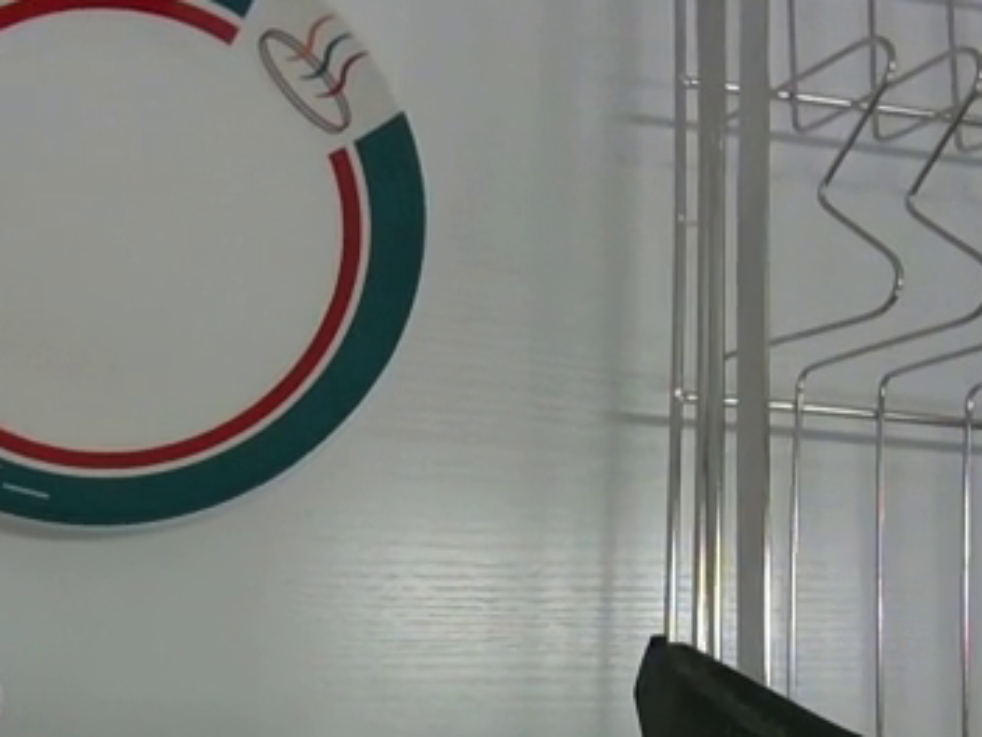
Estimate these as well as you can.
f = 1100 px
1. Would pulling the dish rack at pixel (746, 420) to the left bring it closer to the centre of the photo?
yes
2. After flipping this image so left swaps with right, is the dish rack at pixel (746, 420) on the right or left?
left
